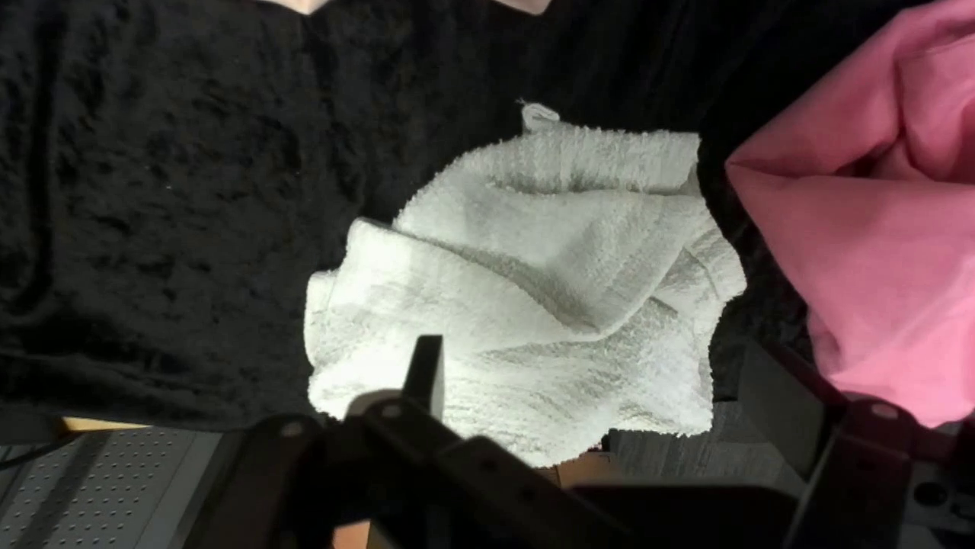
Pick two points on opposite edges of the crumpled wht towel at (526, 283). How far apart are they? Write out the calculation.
True size ≈ 15.4 cm
Opposite edges: (345, 250), (718, 319)
Apparent size = sqrt((718 - 345)^2 + (319 - 250)^2) = 379 px
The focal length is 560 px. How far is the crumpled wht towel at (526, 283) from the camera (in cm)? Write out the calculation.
Depth = focal length * true size / apparent size = 560 * 15.4 / 379 = 22.8 cm
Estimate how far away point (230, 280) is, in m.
0.26
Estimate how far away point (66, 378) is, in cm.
27.0
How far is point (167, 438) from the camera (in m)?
1.13
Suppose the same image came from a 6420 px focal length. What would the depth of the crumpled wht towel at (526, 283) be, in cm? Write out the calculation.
Depth = focal length * true size / apparent size = 6420 * 15.4 / 379 = 260.9 cm
